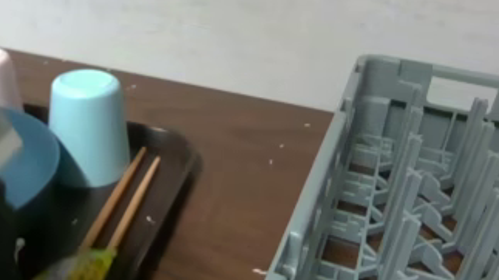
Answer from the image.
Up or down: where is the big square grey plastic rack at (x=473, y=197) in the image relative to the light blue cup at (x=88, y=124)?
down
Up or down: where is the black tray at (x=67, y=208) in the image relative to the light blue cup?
down
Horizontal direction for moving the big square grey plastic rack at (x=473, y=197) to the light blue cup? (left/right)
left
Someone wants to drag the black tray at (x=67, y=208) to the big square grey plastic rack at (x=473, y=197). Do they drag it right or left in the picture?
right
